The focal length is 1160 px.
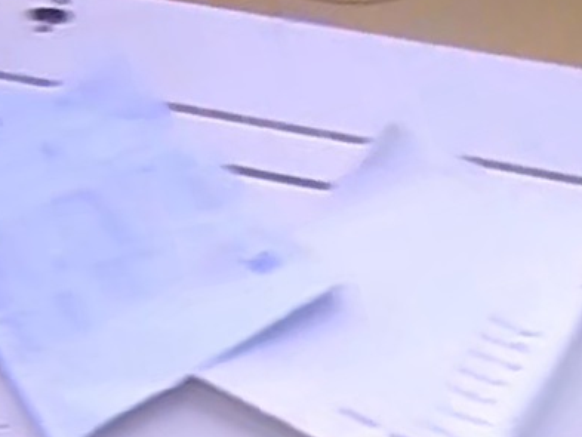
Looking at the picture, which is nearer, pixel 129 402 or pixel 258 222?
pixel 129 402

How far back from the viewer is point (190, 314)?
0.731 meters

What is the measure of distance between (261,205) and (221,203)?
0.092ft

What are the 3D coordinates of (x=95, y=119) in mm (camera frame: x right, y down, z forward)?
(-146, -74, 867)

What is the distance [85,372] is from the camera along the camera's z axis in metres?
0.702

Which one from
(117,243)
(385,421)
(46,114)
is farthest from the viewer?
(46,114)

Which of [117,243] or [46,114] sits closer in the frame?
[117,243]

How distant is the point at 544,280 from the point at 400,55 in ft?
0.841

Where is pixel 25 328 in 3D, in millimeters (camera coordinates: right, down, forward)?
(-168, 69, 729)

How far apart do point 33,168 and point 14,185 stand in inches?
0.83

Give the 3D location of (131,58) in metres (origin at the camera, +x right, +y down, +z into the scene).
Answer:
(-0.127, -0.127, 0.923)

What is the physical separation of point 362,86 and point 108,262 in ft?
0.860

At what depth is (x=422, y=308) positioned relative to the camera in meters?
0.728

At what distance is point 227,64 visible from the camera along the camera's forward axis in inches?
36.69

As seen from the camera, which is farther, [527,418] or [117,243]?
[117,243]

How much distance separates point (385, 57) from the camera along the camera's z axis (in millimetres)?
928

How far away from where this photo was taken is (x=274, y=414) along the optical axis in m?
0.686

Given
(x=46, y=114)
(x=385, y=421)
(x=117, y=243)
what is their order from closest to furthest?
(x=385, y=421)
(x=117, y=243)
(x=46, y=114)

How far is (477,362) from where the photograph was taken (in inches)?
28.03

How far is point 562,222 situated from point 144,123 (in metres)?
0.314

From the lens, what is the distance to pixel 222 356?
0.709 meters

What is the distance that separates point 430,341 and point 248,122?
0.245 m

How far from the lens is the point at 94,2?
0.947 m
